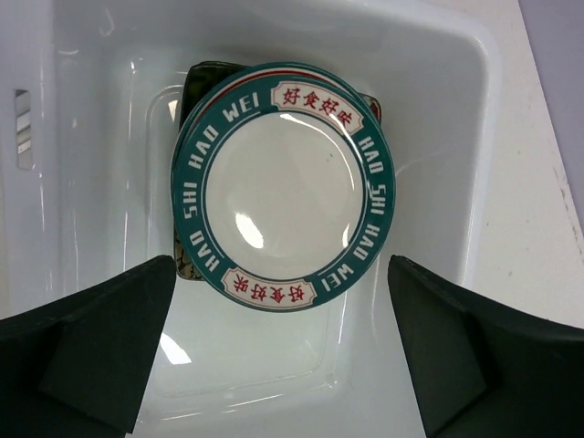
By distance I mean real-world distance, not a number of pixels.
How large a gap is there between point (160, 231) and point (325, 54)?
21.5 centimetres

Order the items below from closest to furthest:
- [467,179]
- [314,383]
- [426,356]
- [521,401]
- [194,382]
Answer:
[521,401]
[426,356]
[467,179]
[194,382]
[314,383]

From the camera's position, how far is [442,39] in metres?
0.254

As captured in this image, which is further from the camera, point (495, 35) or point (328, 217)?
point (495, 35)

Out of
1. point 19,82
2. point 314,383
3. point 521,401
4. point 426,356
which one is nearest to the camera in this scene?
point 521,401

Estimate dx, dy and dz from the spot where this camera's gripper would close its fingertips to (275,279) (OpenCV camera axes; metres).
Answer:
(-0.011, 0.034, 0.170)

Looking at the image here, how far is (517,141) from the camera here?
1.601ft

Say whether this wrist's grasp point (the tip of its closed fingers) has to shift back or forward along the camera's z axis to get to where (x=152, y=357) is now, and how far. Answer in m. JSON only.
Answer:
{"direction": "back", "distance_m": 0.023}

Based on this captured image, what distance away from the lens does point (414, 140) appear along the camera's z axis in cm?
33.4

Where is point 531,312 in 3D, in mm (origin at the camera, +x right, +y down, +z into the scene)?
(374, 140, 556)

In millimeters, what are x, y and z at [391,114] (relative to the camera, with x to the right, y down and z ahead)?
(96, -108, 352)

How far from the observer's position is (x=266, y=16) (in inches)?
9.14

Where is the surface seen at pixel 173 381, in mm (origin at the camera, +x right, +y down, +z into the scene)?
(-124, 162, 363)

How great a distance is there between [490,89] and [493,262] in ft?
1.032

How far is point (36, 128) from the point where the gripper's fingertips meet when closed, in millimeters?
139

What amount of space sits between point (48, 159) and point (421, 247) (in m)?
0.294

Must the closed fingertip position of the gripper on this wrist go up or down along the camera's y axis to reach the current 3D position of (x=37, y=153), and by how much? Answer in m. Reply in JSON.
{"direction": "up", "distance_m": 0.051}

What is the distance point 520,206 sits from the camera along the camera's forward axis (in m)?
0.510

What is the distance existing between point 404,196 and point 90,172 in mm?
289

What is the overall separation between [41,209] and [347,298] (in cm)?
31.6

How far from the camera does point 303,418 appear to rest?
1.335 feet

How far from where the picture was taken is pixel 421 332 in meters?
0.114

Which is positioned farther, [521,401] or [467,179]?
[467,179]

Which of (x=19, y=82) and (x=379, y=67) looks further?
(x=379, y=67)

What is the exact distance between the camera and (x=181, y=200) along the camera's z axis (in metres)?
0.272

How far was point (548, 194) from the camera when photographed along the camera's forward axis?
0.528 metres

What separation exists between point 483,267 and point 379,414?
25.7 cm
